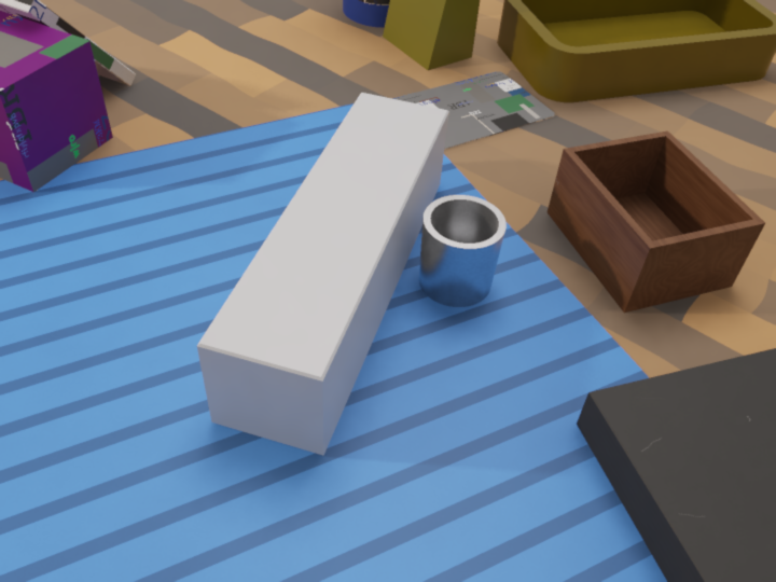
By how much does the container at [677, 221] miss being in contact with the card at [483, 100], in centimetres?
6 centimetres

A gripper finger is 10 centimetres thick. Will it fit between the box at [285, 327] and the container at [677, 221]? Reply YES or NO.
NO

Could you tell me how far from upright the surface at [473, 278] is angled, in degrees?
2 degrees

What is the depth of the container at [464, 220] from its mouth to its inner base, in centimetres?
3 centimetres

